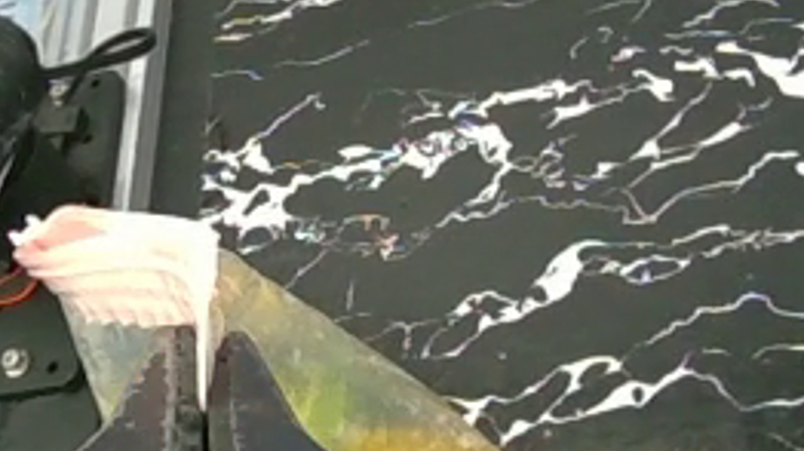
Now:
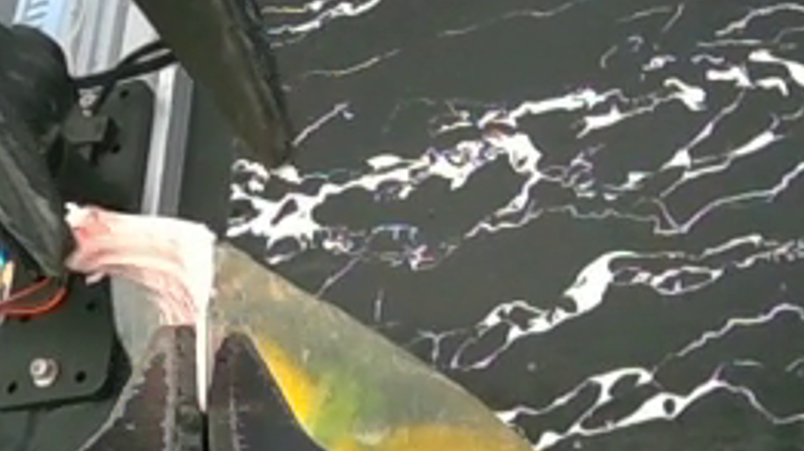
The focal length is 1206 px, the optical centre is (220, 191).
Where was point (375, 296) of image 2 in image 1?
[347, 286]
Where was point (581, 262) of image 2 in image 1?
[551, 252]
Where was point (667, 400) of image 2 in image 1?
[635, 388]
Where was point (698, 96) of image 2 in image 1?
[666, 87]
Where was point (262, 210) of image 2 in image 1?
[233, 200]
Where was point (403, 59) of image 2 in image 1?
[374, 50]
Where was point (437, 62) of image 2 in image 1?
[408, 53]
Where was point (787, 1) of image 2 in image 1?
out of view
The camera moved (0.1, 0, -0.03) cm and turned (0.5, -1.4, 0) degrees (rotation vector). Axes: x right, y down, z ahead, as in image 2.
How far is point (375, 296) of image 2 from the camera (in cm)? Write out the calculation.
Match in image 1: (347, 286)
Lens distortion: small
Corrected for the turn = (347, 286) rotated by (-0.5, 1.4, 0) degrees = (377, 297)
Disparity in x = 377 - 375 = 2 px, too small to triangulate
Depth by eye ≈ 55.2 cm
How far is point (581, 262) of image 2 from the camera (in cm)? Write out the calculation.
Match in image 1: (551, 252)
Lens distortion: small
Corrected for the turn = (551, 252) rotated by (-0.5, 1.4, 0) degrees = (583, 263)
Disparity in x = 583 - 581 = 2 px, too small to triangulate
Depth by eye ≈ 51.7 cm
